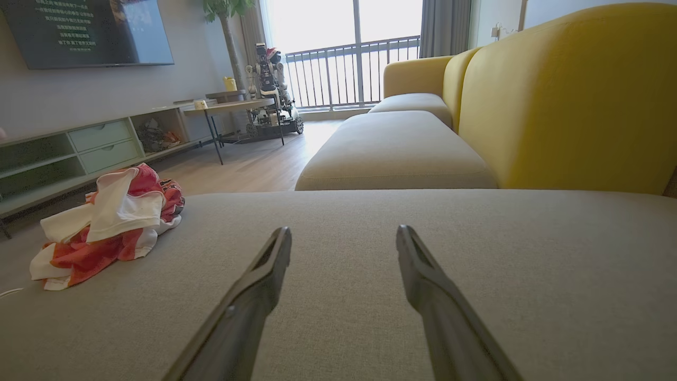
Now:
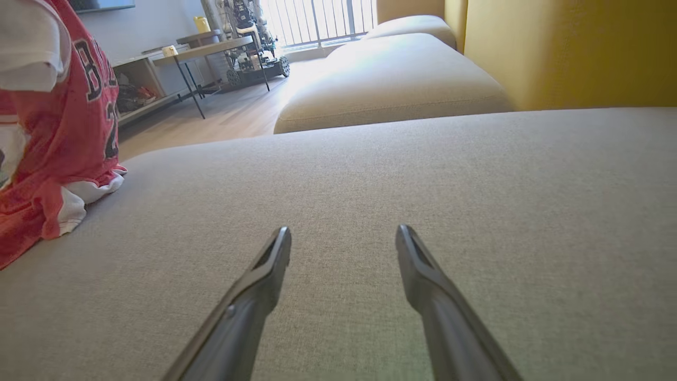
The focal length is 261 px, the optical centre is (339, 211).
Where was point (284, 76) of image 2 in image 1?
[298, 133]
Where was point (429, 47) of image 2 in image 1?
[428, 125]
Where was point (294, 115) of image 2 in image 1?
[316, 174]
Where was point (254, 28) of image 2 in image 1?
[275, 92]
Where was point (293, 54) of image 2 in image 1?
[307, 115]
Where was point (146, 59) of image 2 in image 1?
[177, 109]
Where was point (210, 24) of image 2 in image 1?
[237, 84]
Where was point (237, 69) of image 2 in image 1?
[256, 123]
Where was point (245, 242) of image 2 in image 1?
[294, 272]
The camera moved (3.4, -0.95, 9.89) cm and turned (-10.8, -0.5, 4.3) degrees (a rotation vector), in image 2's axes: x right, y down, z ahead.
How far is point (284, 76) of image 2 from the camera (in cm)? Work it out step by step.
Match in image 1: (298, 133)
Lens distortion: small
Without the rotation = (298, 133) rotated by (10.8, 0.5, -4.3) degrees = (289, 79)
Parallax in x = 289 - 284 = 5 px, too small to triangulate
Depth ≈ 291.7 cm
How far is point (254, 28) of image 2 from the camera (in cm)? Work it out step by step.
Match in image 1: (275, 92)
Lens distortion: small
Without the rotation = (275, 92) rotated by (10.8, 0.5, -4.3) degrees = (259, 33)
Parallax in x = 259 - 254 = 5 px, too small to triangulate
Depth ≈ 254.0 cm
